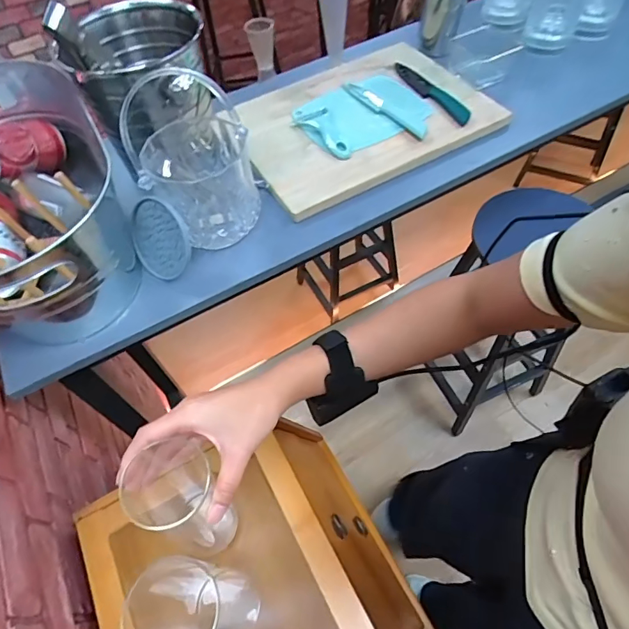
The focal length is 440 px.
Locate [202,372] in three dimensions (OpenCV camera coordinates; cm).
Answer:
(-43.3, 22.3, 171.1)

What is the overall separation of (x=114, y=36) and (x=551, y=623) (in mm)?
784

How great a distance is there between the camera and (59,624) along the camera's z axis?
0.400m

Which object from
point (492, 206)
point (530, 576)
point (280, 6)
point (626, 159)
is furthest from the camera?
point (280, 6)

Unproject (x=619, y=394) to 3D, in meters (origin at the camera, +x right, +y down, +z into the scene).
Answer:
(0.255, 0.067, 0.371)

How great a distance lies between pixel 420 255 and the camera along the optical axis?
69.94 inches

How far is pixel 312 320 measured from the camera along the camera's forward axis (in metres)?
1.739

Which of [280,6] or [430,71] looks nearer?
[430,71]

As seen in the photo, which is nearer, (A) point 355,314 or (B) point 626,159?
(A) point 355,314

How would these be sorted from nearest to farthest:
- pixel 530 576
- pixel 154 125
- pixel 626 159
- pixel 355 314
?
1. pixel 530 576
2. pixel 154 125
3. pixel 355 314
4. pixel 626 159

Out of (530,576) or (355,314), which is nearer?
(530,576)

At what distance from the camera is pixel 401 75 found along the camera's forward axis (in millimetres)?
715

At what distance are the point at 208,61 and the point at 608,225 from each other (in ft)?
7.510

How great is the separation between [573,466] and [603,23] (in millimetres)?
766

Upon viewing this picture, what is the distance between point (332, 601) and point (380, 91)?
0.688m

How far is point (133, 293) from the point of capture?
539mm

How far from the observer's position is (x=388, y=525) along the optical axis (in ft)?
3.833

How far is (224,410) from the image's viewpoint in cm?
34.7

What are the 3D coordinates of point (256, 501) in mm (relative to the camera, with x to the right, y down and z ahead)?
(-67, 215, 511)

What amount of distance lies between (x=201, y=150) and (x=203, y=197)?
0.396 ft

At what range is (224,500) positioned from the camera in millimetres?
331

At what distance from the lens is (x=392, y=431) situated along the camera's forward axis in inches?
51.77

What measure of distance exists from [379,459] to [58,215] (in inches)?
41.88
